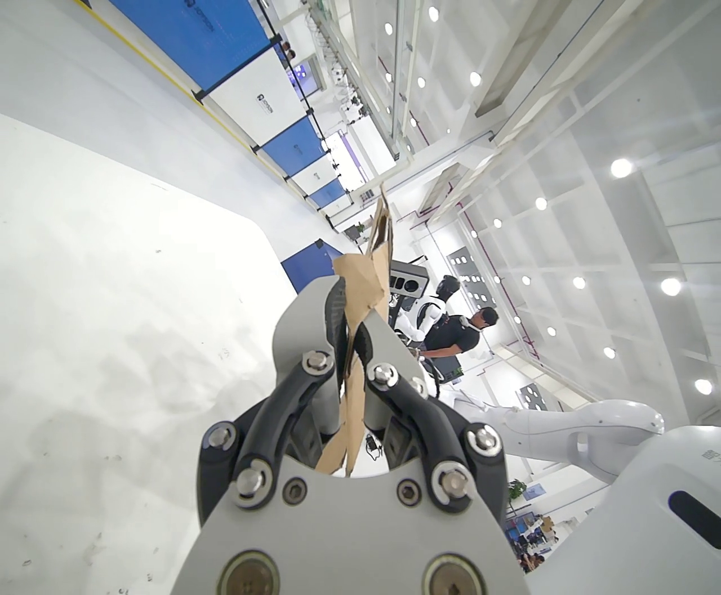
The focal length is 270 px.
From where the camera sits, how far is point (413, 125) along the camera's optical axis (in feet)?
22.768

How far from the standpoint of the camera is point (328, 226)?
6690 millimetres

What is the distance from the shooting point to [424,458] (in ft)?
0.221

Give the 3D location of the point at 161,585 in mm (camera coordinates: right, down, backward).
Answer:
(-142, 210, -179)

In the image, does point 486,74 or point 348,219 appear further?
point 348,219

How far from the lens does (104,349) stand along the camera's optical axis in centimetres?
23.5

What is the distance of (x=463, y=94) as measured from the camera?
194.04 inches

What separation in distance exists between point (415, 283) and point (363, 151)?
286.64 inches

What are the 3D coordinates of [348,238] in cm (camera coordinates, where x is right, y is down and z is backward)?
(-4.9, -190.4, -771.5)

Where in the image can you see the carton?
(373,266)

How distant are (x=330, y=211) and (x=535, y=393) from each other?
7.173m

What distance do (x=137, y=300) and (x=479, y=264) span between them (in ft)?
26.383

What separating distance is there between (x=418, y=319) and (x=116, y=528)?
2464mm

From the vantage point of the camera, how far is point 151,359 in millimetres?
274

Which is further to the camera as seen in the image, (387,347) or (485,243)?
(485,243)

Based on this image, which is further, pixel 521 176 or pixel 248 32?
pixel 521 176

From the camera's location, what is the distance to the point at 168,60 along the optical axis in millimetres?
2427

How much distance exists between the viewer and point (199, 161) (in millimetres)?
2222
